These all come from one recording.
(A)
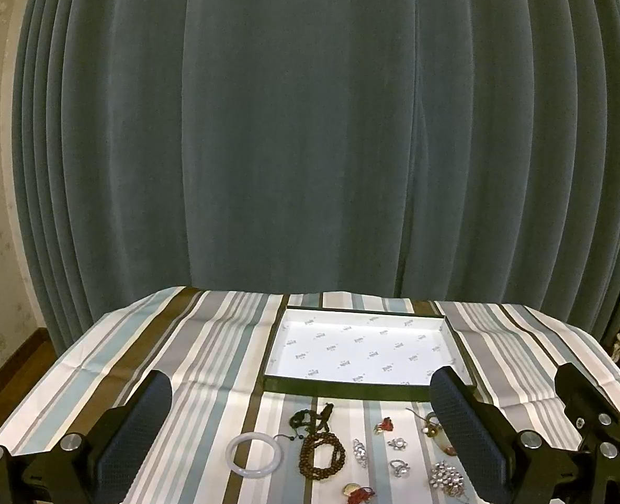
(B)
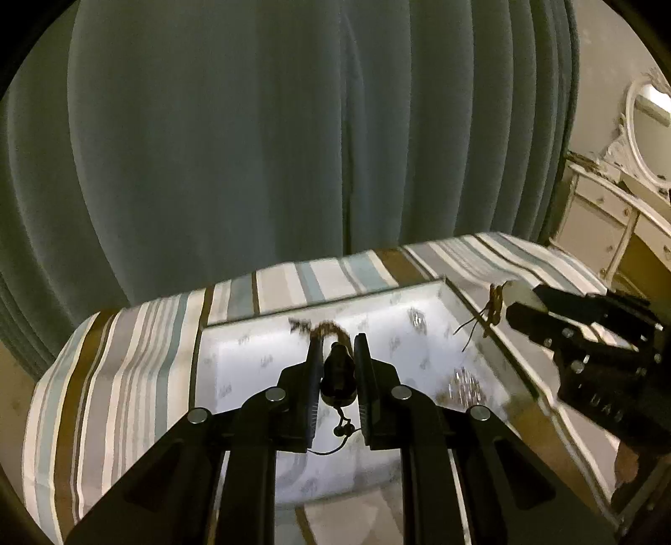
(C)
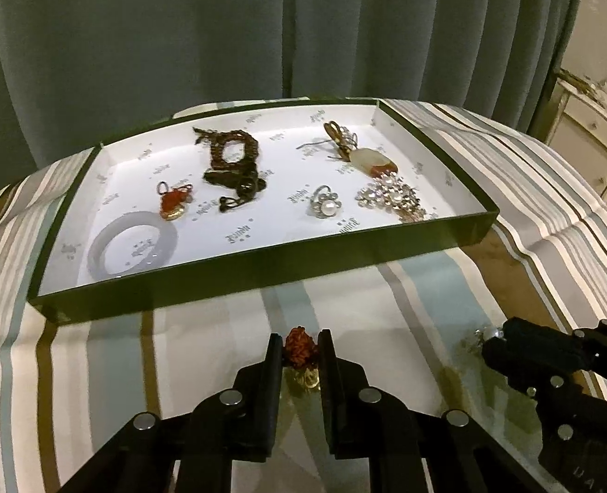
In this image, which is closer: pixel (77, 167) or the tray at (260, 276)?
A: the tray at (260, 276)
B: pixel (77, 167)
A
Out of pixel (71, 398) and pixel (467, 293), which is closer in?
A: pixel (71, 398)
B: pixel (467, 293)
A
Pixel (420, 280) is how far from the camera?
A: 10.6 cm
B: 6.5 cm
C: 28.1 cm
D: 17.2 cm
D
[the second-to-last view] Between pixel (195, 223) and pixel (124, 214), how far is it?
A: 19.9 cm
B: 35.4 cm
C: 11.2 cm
A
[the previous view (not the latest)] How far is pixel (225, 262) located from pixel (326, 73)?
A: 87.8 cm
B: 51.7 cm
B
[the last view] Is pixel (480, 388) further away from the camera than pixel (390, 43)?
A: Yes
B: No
B
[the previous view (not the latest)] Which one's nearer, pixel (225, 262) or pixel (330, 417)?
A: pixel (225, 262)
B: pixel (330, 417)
B
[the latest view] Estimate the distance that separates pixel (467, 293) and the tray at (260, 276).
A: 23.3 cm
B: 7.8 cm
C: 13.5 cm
C
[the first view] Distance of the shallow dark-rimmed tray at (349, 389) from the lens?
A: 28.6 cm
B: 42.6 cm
B
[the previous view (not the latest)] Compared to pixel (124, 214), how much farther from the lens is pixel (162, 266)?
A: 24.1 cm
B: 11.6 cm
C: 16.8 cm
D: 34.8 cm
B
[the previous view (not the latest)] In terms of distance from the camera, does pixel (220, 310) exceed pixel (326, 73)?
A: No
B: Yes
A
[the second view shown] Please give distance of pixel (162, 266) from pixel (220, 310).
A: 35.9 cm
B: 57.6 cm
A
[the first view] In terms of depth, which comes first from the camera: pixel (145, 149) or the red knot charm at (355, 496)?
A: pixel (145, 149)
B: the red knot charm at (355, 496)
B
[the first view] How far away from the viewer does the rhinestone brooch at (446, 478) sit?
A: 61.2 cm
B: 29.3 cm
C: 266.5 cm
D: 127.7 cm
B
